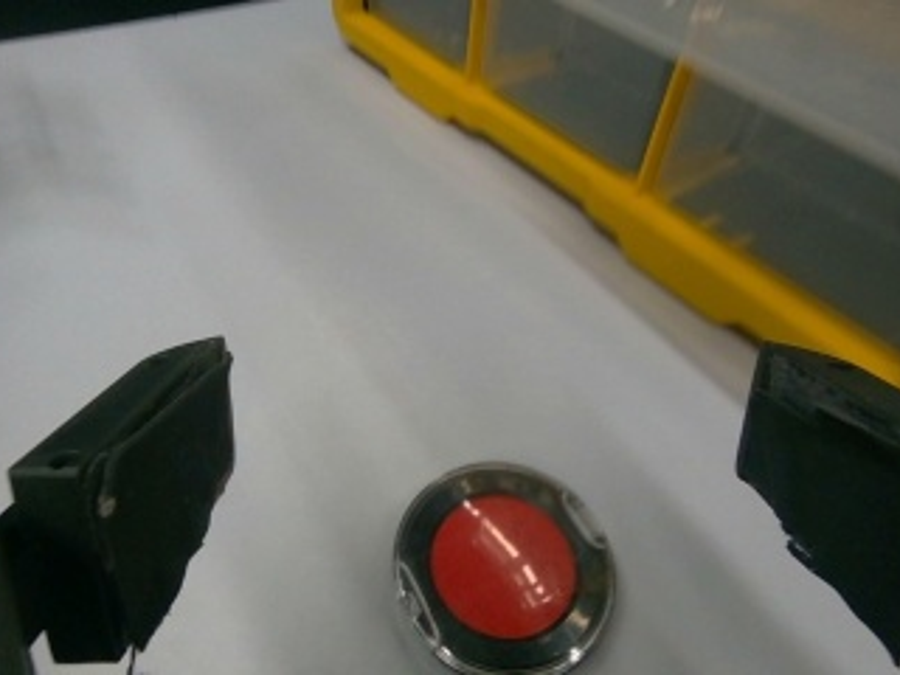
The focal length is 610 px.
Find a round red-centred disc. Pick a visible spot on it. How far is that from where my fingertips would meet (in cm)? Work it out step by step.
Where the fingertips would meet: at (472, 372), depth ≈ 11.2 cm
Round red-centred disc: at (502, 555), depth ≈ 16.9 cm
Ahead = object depth − fingertip depth = 16.9 − 11.2 = 5.7 cm
Right of the fingertips ≈ 1.3 cm
Down from the fingertips ≈ 5.4 cm
Total distance = √(ahead² + right² + down²) = √(5.7² + 1.3² + 5.4²) = 8.0 cm
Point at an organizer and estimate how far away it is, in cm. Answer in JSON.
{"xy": [777, 136], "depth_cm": 20.5}
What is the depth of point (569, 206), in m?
0.297
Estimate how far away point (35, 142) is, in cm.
32.0
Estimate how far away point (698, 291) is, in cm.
24.4
